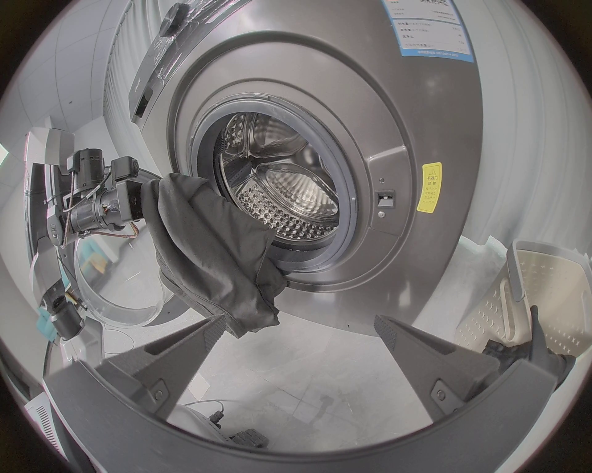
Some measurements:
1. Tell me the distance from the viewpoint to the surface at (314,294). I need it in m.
0.373 metres
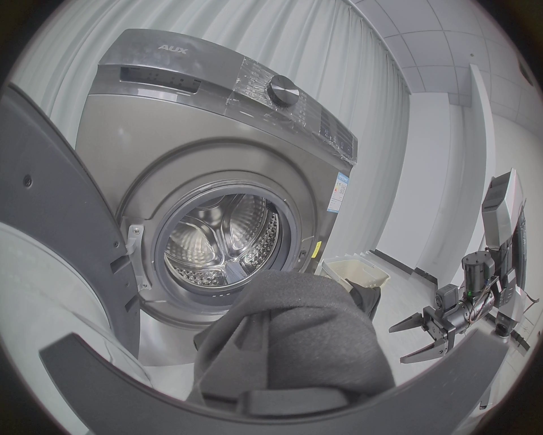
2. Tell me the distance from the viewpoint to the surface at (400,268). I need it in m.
1.671 metres
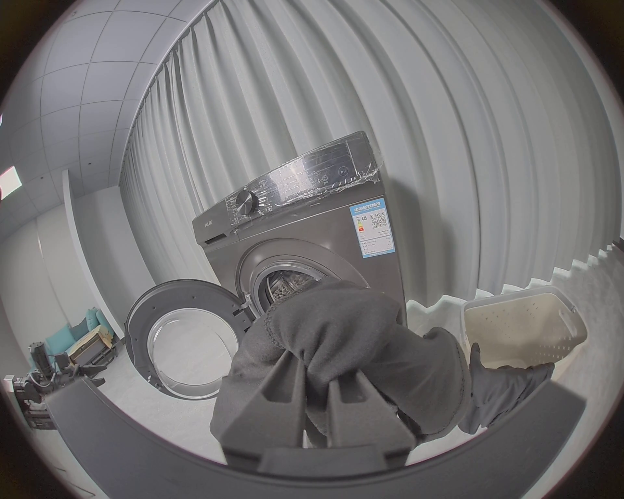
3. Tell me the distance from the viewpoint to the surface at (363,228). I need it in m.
0.322 metres
